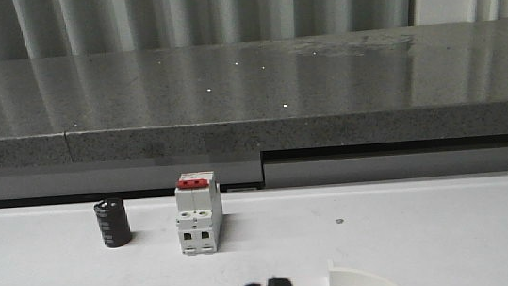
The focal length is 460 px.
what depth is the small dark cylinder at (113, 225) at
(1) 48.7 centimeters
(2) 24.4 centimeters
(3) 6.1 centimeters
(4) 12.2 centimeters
(1)
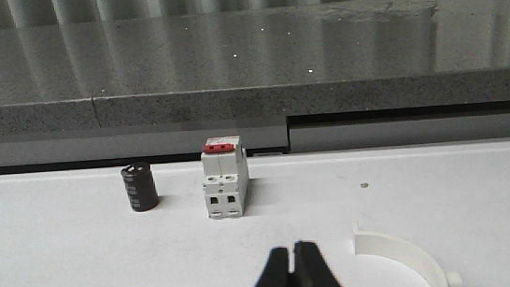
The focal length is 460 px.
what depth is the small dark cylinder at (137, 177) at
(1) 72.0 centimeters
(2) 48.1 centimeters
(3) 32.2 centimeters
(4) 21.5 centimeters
(2)
